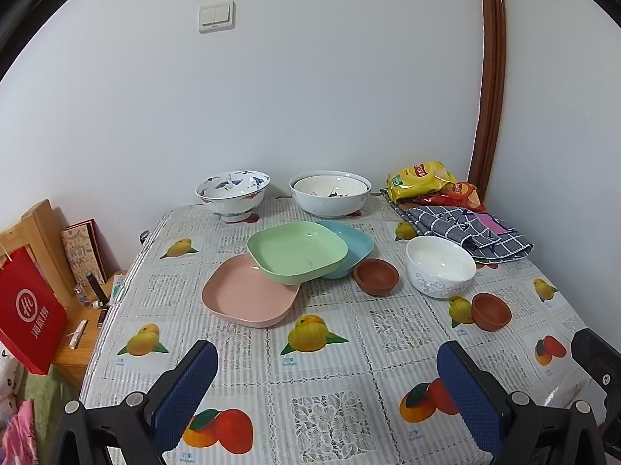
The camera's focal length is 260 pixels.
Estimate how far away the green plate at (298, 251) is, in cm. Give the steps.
True size ≈ 14.0 cm
Edge pixels: (257, 262), (343, 240)
Apparent size = √((343 - 257)² + (262 - 240)²) = 89 px
Depth = focal length × true size / apparent size = 260 × 14.0 / 89 = 40.9 cm
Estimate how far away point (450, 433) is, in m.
0.226
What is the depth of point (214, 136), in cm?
57.0
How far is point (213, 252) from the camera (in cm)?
47.4
